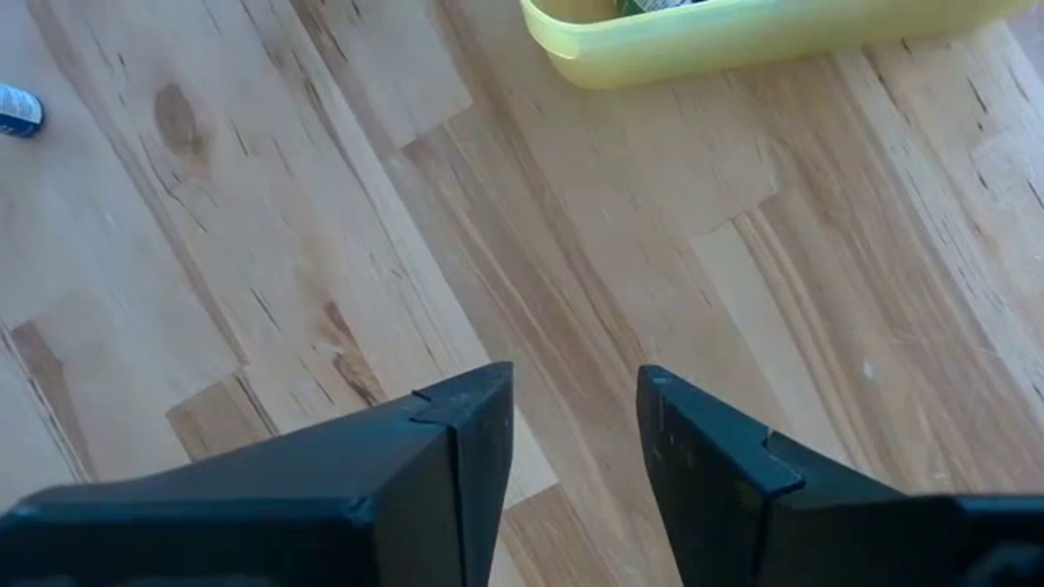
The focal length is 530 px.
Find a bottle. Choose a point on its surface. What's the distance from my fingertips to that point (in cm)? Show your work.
Where the fingertips would meet: pixel (583, 385), depth ≈ 10.9 cm
Bottle: pixel (20, 105), depth ≈ 21.3 cm
Ahead = object depth - fingertip depth = 21.3 - 10.9 = 10.4 cm
Right of the fingertips ≈ -21.8 cm
Down from the fingertips ≈ -9.6 cm
Total distance = sqrt(ahead^2 + right^2 + down^2) = sqrt(10.4^2 + (-21.8)^2 + (-9.6)^2) = 26.0 cm
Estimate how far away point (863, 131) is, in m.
0.194
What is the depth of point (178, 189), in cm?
22.0
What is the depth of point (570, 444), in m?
0.208
